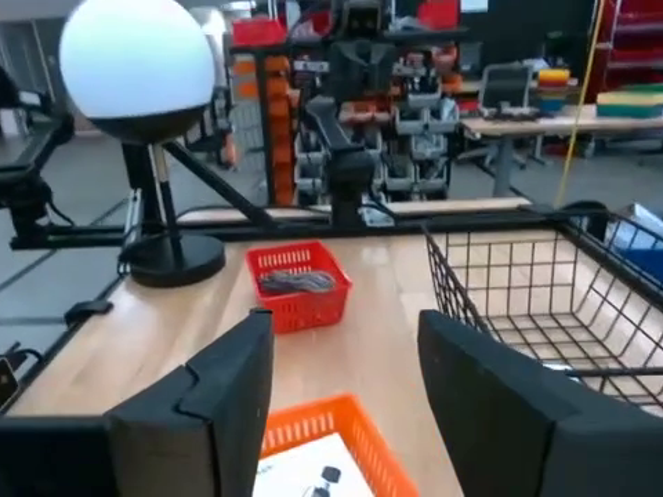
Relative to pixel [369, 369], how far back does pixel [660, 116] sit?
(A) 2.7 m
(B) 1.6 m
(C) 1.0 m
B
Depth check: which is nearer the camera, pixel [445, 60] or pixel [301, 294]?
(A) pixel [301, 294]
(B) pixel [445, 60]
A
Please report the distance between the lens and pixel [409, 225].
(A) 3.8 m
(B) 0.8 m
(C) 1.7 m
B
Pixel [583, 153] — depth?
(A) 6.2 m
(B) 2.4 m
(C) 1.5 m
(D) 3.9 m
D
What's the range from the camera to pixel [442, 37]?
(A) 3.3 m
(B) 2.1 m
B
